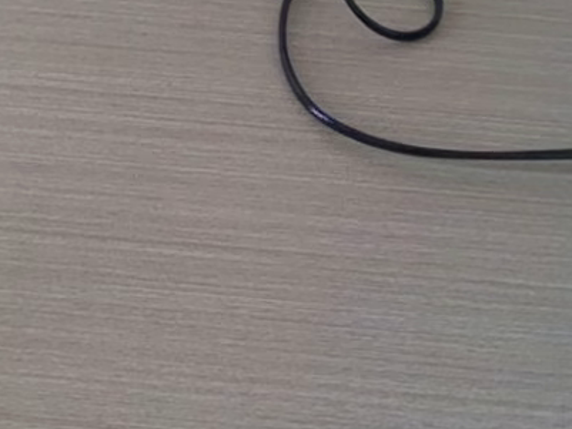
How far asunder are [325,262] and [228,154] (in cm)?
5.9

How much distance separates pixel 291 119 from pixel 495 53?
3.92 inches

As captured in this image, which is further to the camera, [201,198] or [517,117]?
[517,117]

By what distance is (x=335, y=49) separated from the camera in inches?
15.39

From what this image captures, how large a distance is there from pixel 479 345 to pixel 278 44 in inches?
6.07

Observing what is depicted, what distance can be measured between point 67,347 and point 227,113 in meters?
0.12

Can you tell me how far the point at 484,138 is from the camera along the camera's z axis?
1.212 feet

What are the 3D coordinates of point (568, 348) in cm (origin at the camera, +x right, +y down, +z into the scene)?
(9.5, 4.5, 31.7)

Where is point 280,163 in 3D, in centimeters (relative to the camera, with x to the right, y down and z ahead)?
(-0.3, -2.0, 35.1)

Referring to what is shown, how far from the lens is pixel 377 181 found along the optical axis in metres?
0.35

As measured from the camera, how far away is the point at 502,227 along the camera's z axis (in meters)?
0.34

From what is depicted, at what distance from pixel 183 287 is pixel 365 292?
6.3cm

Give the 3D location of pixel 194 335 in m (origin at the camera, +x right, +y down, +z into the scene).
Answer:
(-0.031, 0.040, 0.304)

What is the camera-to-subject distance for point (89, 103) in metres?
0.36

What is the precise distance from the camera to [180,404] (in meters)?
0.29

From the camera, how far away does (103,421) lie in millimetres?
283

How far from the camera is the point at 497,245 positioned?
0.34 m

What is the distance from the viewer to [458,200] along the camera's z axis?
0.35 meters

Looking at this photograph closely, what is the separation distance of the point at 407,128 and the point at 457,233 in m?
0.05
